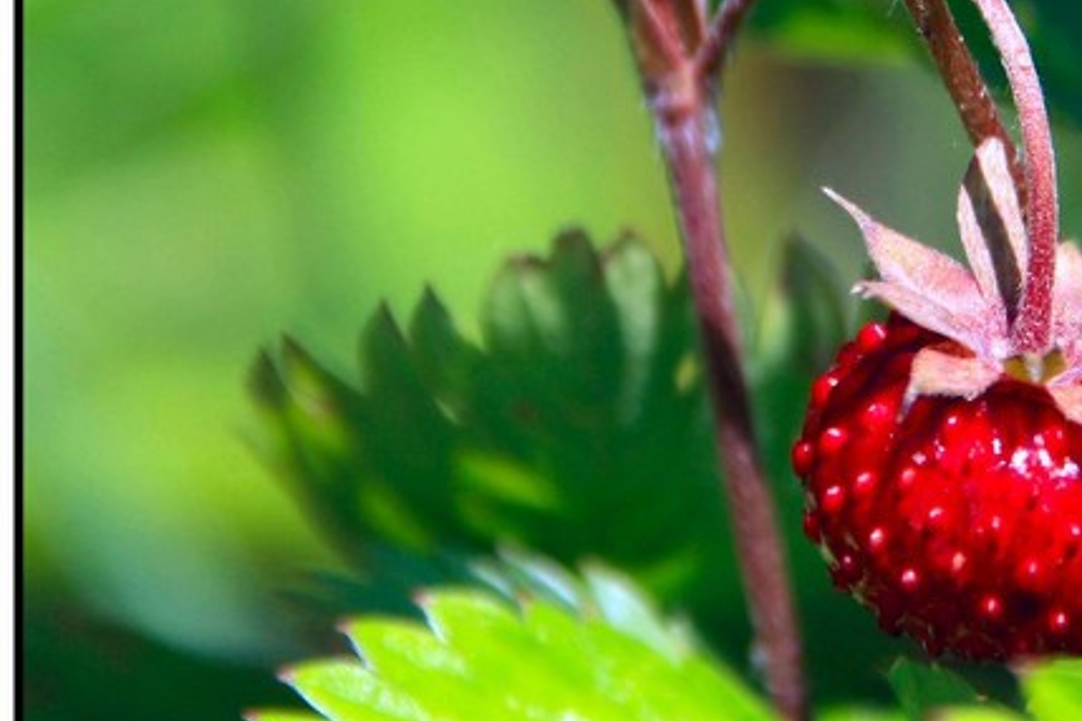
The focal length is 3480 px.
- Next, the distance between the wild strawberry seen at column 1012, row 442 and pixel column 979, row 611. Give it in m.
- around 0.005 m
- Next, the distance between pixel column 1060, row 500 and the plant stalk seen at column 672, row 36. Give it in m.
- around 0.022 m
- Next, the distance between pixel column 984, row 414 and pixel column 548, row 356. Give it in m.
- around 0.032 m
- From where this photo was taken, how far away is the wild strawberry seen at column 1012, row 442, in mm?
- around 101 mm
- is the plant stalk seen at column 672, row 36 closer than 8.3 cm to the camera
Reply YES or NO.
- NO
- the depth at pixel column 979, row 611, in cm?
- around 10.1 cm
